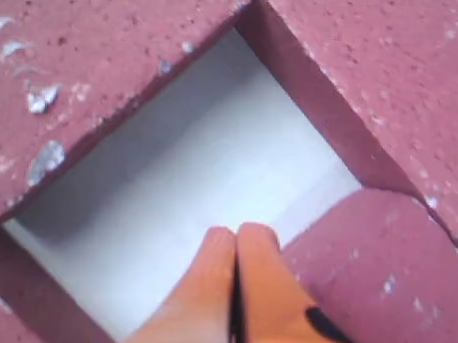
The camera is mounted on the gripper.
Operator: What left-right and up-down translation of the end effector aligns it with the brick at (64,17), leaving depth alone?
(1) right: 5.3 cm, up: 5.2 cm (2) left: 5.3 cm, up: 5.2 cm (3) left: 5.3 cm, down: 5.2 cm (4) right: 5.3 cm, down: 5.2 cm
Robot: 2
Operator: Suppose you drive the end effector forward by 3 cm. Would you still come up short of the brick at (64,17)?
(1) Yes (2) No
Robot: 1
